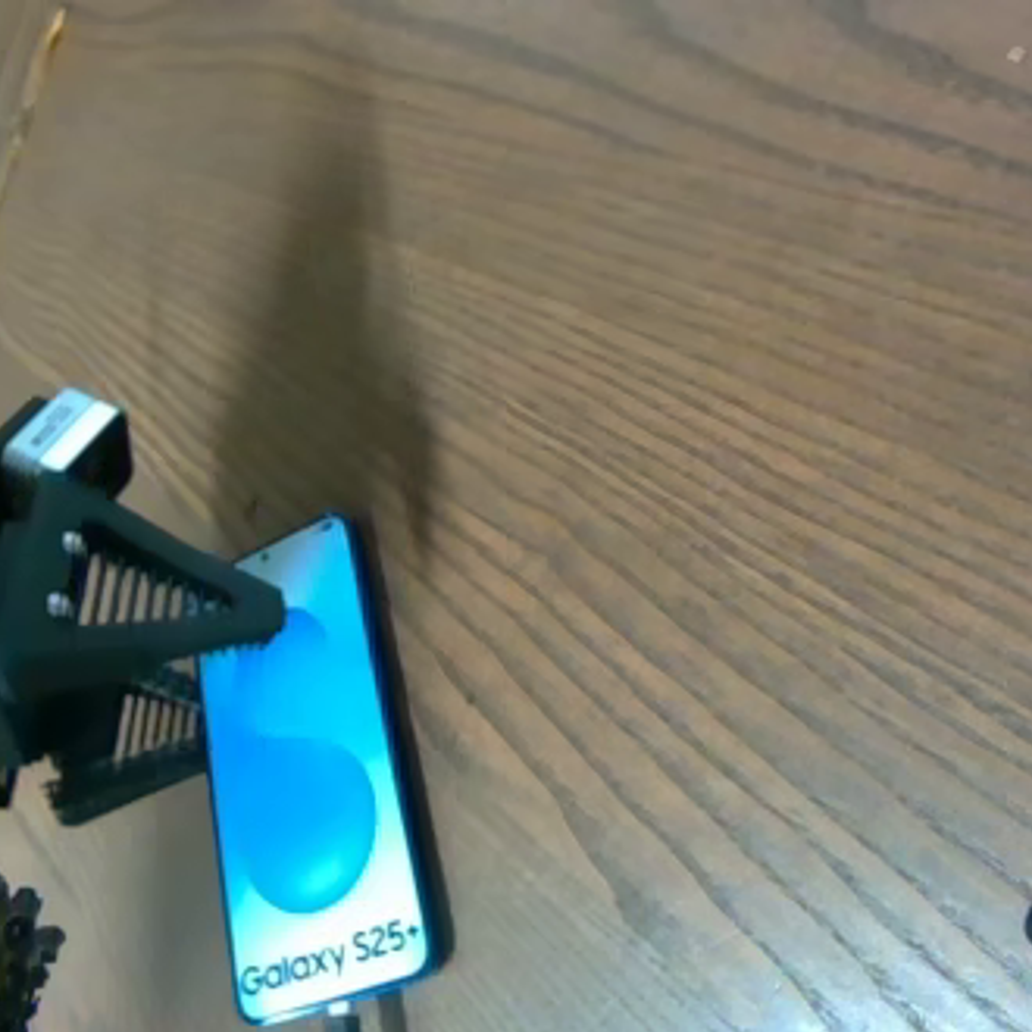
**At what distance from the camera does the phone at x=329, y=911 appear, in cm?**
31.0

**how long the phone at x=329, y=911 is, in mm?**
155

